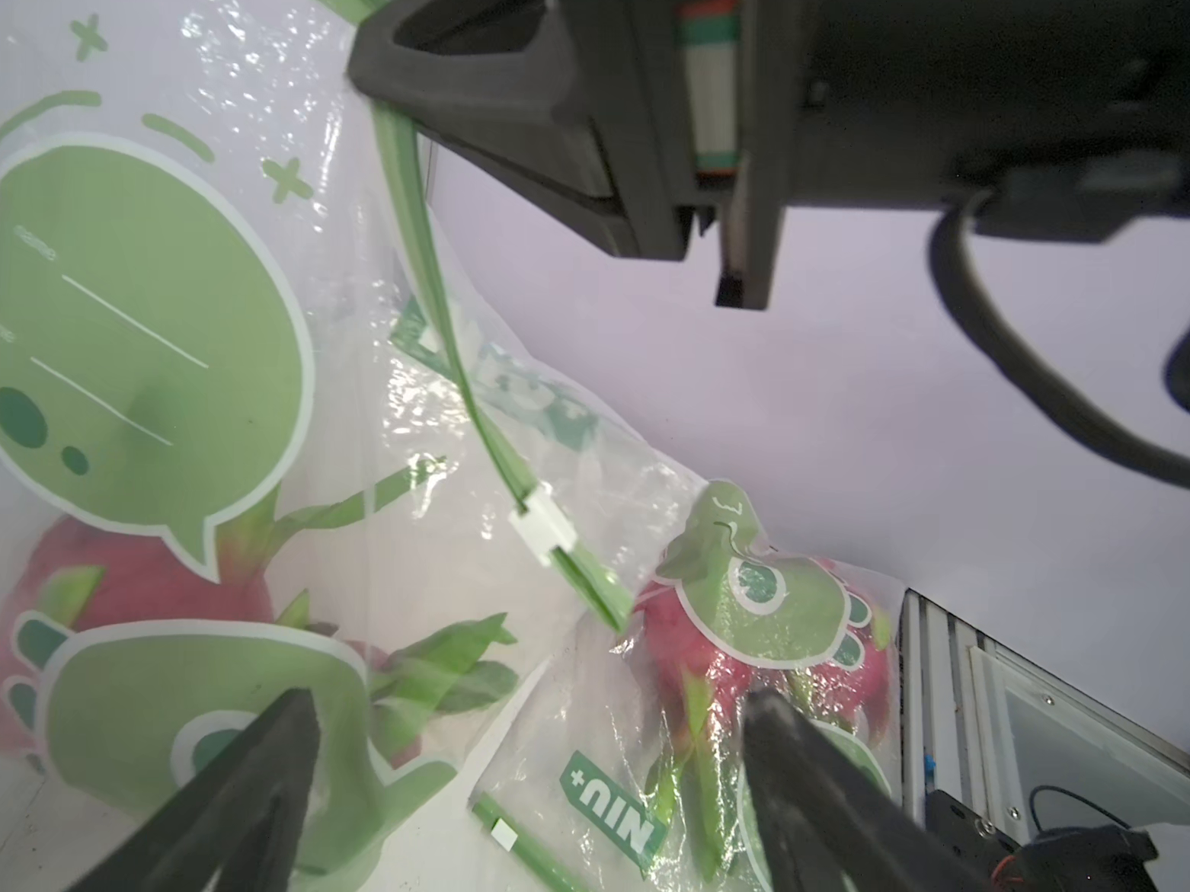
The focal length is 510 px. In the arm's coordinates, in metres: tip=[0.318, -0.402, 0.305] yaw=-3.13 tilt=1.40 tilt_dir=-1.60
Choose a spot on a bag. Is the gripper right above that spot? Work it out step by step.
Bag: pixel (612, 798)
Where the gripper would land: below the image
Error right in the image ~ 0.107 m
Error up in the image ~ 0.079 m
Image right, in the arm's axes = (cos(yaw), sin(yaw)) = (cos(-3.13), sin(-3.13)) = (-1.000, -0.012)
Image up, in the arm's axes = (-sin(yaw), cos(yaw)) = (0.012, -1.000)
Move = error right * image right + error up * image up = 0.107 * (-1.000, -0.012) + 0.079 * (0.012, -1.000) = (-0.106, -0.080) m
Goal = tip + move = (0.318, -0.402) + (-0.106, -0.080) = (0.212, -0.482) m
Distance to move = sqrt((-0.106)**2 + (-0.080)**2) = 0.133 m
Lined up (within 0.02 m)? 0.133 >= 0.02, so no
